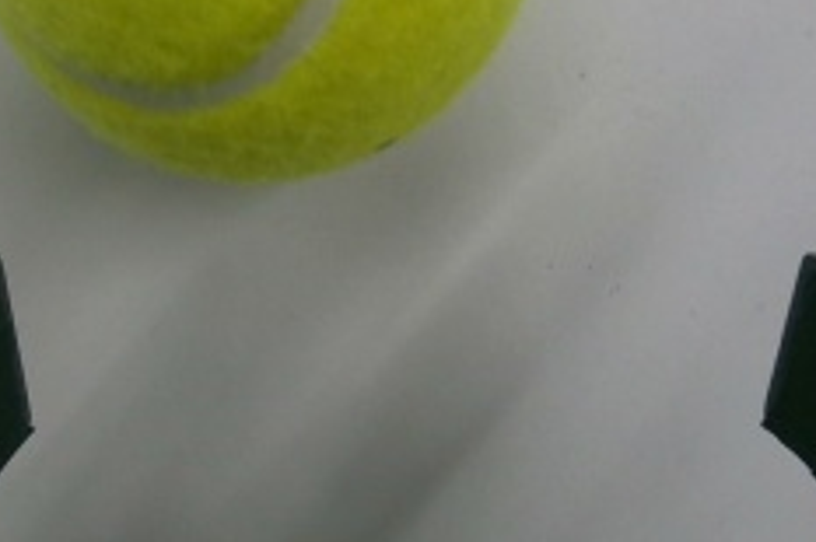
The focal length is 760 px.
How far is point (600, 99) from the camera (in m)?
0.137
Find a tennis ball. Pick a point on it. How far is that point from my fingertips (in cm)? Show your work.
Where the fingertips would meet: pixel (398, 292), depth ~ 10.8 cm
Tennis ball: pixel (253, 36), depth ~ 7.3 cm
Ahead = object depth - fingertip depth = 7.3 - 10.8 = -3.5 cm
Right of the fingertips ~ -1.5 cm
Down from the fingertips ~ -2.3 cm
Distance = sqrt(ahead**2 + right**2 + down**2) = sqrt((-3.5)**2 + (-1.5)**2 + (-2.3)**2) = 4.4 cm
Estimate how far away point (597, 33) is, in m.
0.136
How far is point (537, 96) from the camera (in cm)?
13.5
